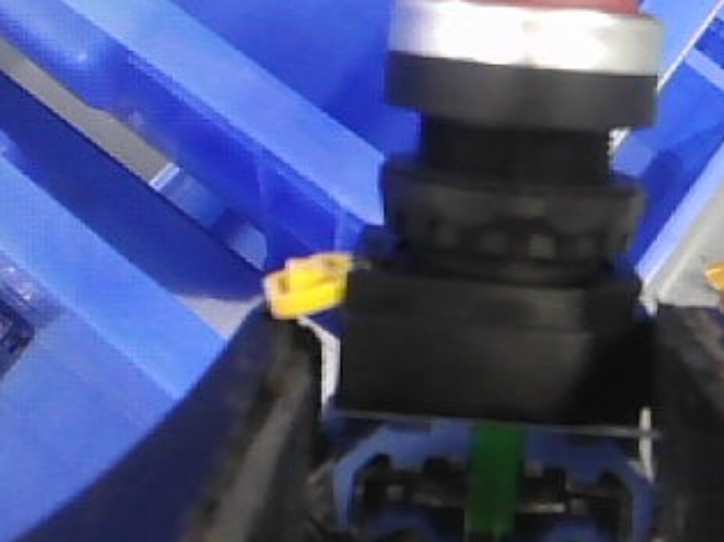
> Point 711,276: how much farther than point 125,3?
About 94.1cm.
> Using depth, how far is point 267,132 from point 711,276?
About 102.8cm.
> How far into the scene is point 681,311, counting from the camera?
About 10.8cm.
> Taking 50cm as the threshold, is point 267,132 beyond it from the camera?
No.
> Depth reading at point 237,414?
About 8.6cm.
